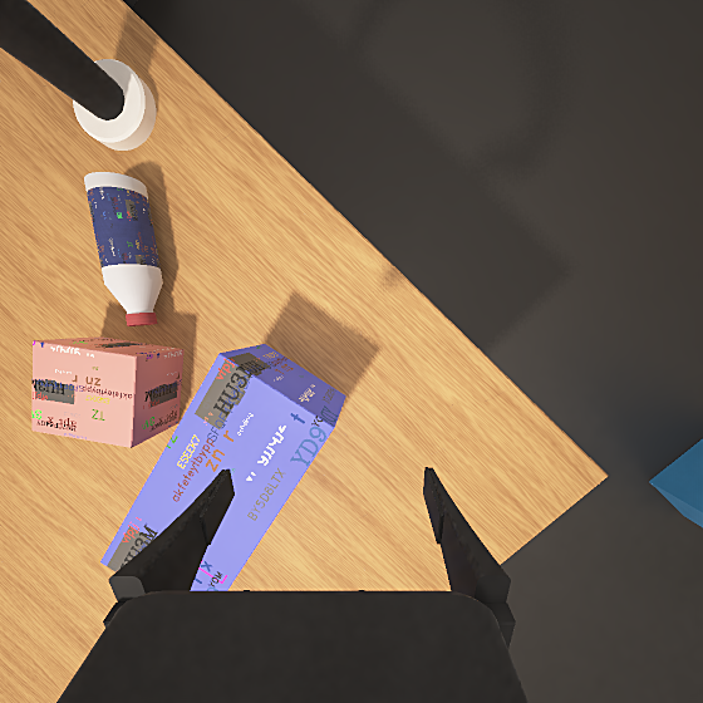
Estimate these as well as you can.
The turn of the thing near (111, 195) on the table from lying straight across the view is 83°.
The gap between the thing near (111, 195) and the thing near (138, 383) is 2.4cm.
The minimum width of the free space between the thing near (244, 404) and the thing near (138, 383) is 4.5cm.
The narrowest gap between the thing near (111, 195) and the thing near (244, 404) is 12.0cm.
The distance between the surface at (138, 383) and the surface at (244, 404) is 14.0cm.
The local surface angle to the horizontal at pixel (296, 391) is 90°.
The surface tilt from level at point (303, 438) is 0°.
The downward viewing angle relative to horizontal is 83°.
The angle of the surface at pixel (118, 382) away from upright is 90°.
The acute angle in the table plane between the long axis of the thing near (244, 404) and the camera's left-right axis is 58°.
